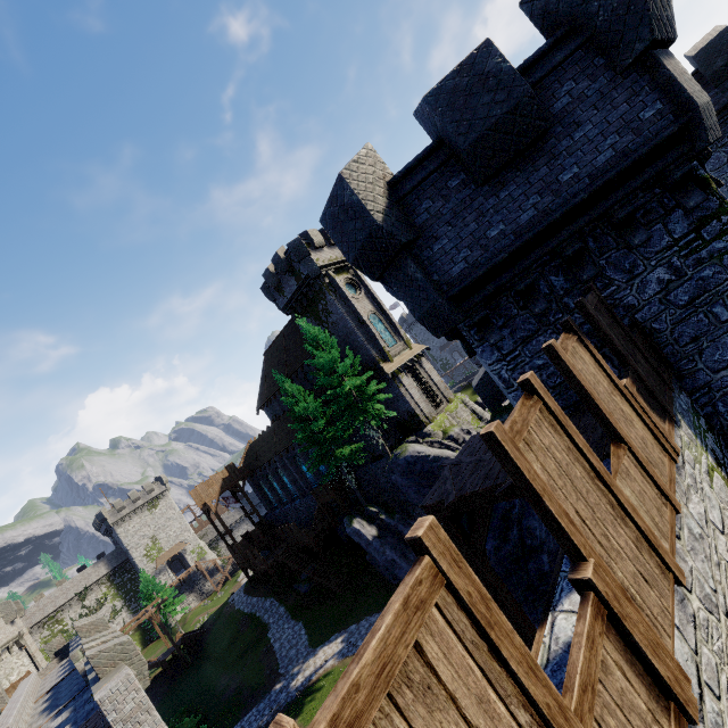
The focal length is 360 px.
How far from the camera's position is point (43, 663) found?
36156 millimetres

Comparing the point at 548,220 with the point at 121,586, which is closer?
the point at 548,220

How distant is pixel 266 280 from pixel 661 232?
32.4 m

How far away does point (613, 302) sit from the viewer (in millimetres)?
6855

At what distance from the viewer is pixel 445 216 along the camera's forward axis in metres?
6.96

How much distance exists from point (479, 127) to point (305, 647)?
3548cm

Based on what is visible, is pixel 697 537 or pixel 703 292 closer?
pixel 697 537

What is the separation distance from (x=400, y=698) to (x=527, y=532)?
8858 mm

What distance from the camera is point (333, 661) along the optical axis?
82.4 ft

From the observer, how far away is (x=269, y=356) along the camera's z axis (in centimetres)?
4538

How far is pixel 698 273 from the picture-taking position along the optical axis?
21.4 feet

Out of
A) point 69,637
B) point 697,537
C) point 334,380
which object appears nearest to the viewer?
point 697,537

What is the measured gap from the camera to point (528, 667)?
5.95ft

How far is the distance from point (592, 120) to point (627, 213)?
171 centimetres

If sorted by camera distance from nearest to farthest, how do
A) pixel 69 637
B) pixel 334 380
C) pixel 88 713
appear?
pixel 88 713 → pixel 334 380 → pixel 69 637

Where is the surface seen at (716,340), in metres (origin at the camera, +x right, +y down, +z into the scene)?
(6.32, -0.42, 6.54)

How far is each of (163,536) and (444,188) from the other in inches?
3072

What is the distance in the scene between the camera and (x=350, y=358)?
1085 inches

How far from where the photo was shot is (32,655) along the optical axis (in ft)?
118

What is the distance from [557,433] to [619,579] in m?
1.11

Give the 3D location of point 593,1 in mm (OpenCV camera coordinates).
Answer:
(3729, -5894, 5922)

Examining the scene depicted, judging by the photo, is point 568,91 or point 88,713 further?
point 88,713

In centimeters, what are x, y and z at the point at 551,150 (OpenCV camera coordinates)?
(332, -378, 645)
